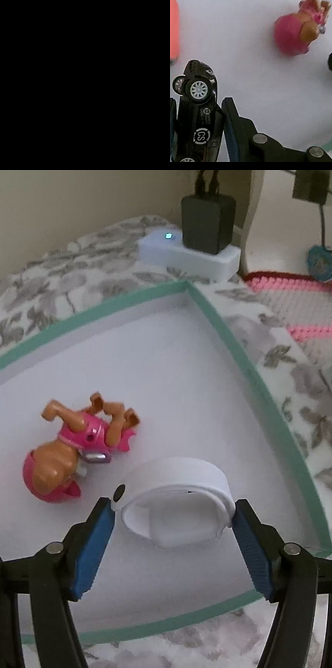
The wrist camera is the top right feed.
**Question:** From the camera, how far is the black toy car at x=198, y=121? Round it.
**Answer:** 10 cm, roughly.

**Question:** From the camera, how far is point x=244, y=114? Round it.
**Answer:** 17 cm, roughly.

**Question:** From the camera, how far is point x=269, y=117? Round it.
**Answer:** 17 cm, roughly.

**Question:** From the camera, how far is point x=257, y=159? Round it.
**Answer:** 8 cm, roughly.

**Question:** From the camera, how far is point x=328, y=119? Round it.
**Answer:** 19 cm, roughly.

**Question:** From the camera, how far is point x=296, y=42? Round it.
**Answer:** 16 cm, roughly.

